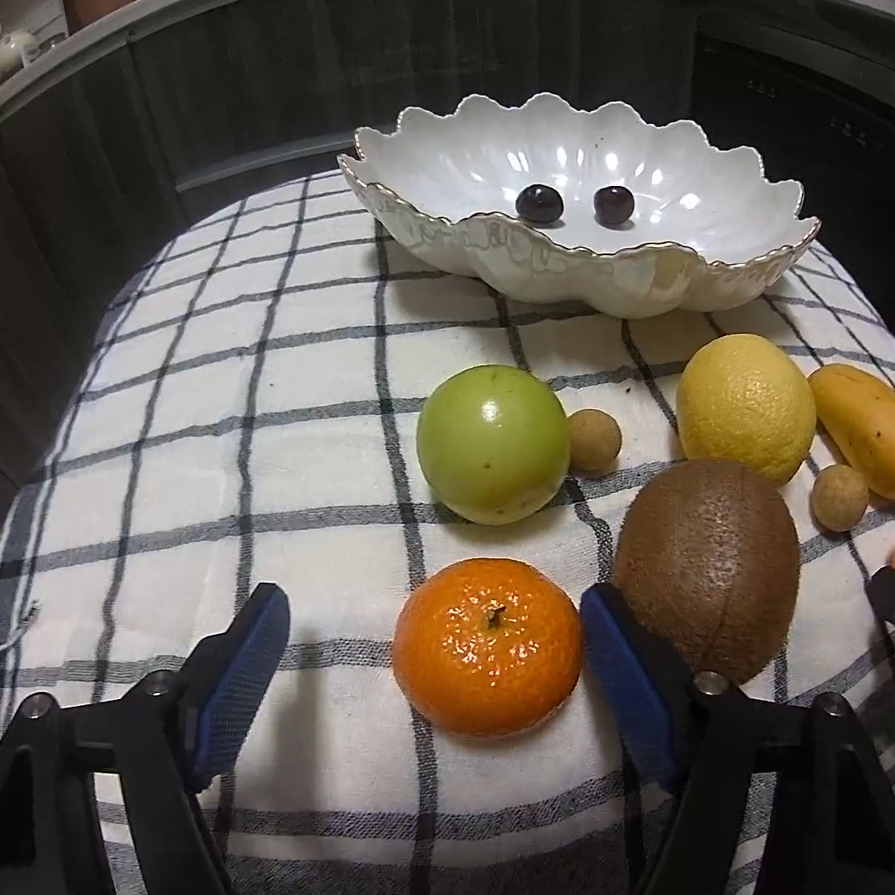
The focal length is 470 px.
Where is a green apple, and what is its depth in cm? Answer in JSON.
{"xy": [492, 444], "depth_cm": 12.8}
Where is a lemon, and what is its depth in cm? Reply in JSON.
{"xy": [745, 406], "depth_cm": 12.4}
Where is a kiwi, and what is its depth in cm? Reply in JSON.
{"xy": [708, 563], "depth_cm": 9.3}
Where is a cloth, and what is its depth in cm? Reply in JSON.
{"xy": [256, 375], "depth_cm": 21.3}
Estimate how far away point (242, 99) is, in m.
0.579
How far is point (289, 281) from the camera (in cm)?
26.5
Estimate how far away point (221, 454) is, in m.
0.184
